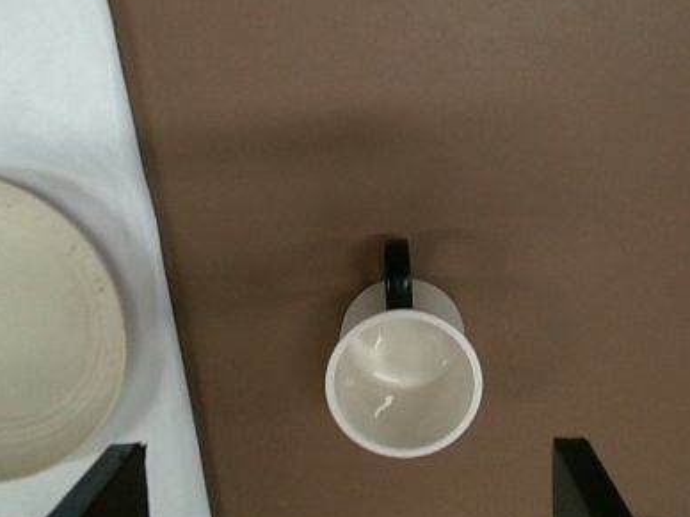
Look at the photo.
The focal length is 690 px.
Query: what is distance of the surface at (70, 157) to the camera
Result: I'd say 477 mm.
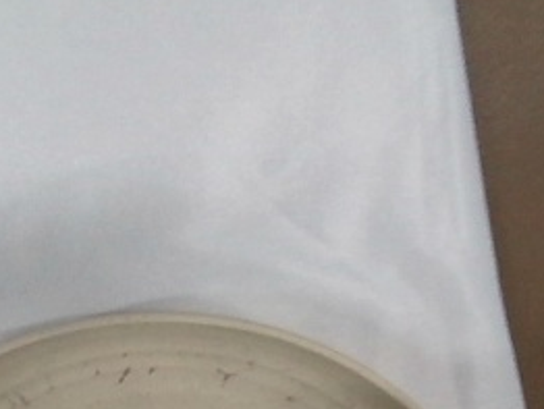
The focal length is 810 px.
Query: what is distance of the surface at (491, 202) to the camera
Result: I'd say 266 mm.
